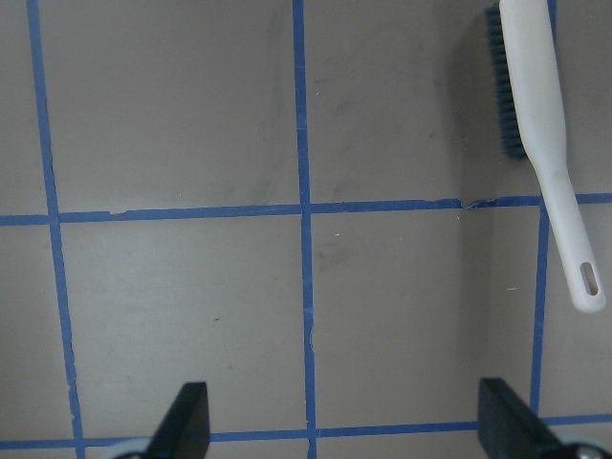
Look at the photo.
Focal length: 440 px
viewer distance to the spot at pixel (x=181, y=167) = 16.8 inches.
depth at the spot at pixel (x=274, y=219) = 17.2 inches.
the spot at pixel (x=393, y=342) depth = 18.0 inches.
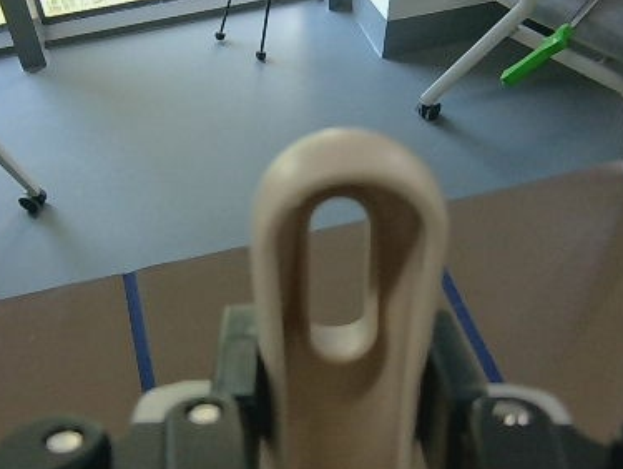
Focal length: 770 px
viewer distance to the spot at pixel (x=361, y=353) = 5.7 inches.
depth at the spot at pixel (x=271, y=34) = 80.5 inches.
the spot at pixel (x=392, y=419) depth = 5.8 inches.
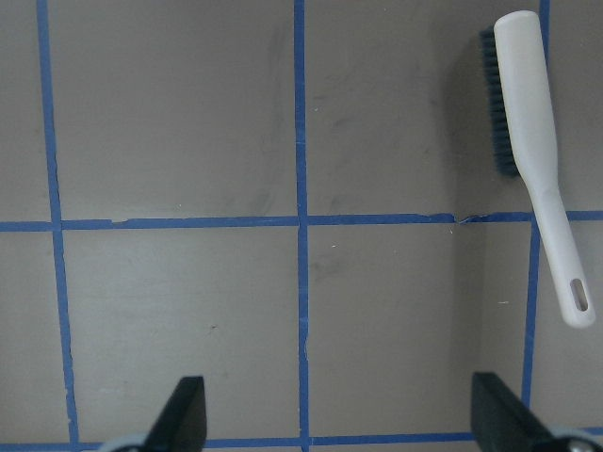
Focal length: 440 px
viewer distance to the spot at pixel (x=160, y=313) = 17.7 inches.
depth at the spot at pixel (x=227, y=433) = 18.4 inches.
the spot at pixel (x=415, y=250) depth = 17.5 inches.
